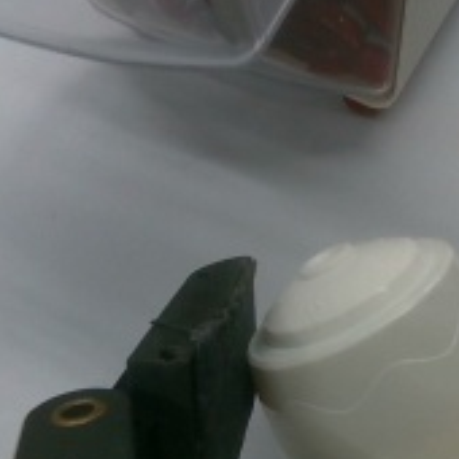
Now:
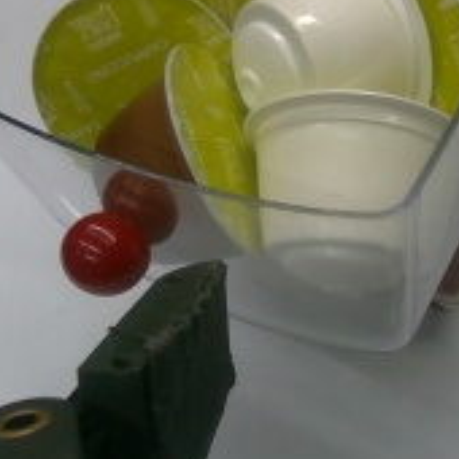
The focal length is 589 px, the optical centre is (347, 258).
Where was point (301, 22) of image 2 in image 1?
out of view
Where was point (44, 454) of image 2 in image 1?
on the gripper
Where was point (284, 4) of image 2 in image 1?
out of view
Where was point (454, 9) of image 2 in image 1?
out of view
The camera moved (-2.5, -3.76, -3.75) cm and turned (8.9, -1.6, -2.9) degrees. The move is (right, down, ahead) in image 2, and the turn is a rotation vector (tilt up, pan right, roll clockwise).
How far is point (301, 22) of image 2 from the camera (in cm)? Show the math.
Same point in image 1: out of view, so can't triangulate
Depth: about 12.6 cm
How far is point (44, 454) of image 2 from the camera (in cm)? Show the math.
Same point in image 1: it moves with the camera, so can't triangulate
Depth: about 5.9 cm
